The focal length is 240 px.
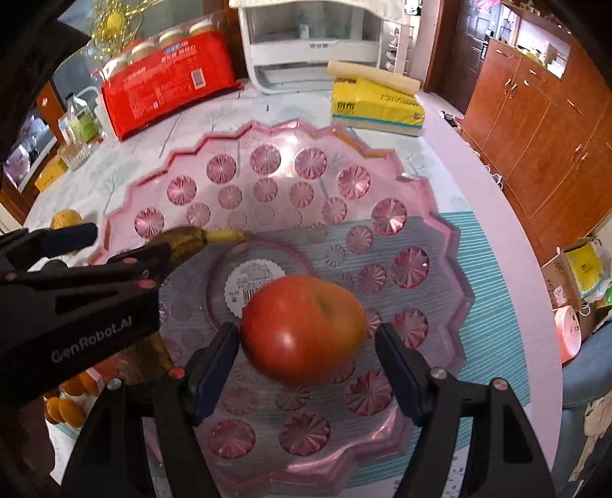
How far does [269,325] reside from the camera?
0.089 metres

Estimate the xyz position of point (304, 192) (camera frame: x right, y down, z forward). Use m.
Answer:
(-0.002, -0.063, 0.202)

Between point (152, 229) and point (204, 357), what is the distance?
0.151 meters

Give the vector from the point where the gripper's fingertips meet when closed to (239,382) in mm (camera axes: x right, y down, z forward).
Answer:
(-47, 44, 11)

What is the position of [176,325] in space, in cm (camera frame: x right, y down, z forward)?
(-10.3, 4.8, 15.9)

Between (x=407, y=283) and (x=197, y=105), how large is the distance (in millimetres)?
516

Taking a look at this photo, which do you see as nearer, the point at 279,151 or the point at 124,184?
the point at 279,151

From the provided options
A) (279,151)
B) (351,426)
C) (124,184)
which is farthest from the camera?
(124,184)

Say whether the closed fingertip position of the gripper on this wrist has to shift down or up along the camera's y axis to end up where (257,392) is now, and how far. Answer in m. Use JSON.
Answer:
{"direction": "down", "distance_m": 0.047}

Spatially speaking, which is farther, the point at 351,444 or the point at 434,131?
the point at 434,131

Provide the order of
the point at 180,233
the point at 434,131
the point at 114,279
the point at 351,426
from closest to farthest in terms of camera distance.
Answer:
1. the point at 114,279
2. the point at 351,426
3. the point at 180,233
4. the point at 434,131

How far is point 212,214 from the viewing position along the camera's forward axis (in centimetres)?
20.2

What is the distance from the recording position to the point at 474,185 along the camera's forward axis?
0.245m

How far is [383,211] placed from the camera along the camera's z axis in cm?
17.0

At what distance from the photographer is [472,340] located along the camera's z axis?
6.29 inches

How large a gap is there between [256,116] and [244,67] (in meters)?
0.265

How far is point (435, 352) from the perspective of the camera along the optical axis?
10.4cm

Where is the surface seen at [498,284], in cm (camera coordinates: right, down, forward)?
(19.8, 2.1, 18.2)

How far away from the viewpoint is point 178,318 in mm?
164

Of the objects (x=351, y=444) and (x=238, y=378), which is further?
(x=238, y=378)

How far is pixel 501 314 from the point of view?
0.167 metres

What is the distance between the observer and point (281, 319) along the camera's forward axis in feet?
0.289

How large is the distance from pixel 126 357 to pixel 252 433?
9.1 cm

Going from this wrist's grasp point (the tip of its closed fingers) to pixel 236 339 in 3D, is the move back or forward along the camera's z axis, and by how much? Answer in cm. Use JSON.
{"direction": "back", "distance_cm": 3.0}

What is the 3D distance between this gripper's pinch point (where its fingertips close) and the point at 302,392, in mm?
43

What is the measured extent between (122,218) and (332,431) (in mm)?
222

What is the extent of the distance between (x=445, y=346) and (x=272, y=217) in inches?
6.79
